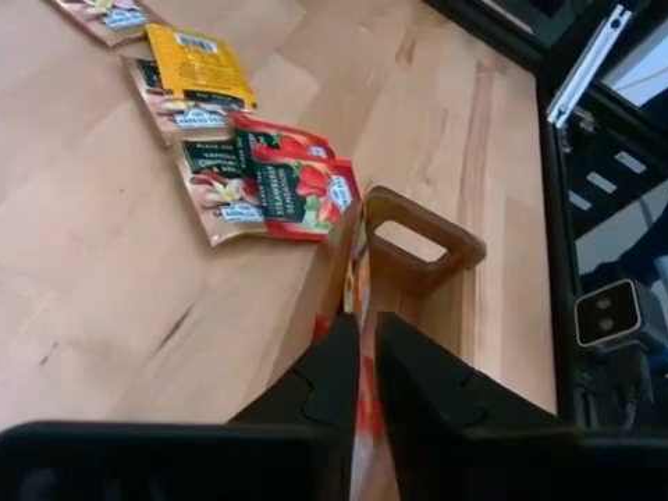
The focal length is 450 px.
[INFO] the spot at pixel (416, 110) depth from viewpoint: 16.7 inches.
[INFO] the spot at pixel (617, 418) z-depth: 11.2 inches.
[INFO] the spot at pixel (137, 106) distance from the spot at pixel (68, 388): 6.9 inches.
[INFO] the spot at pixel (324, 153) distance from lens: 12.4 inches.
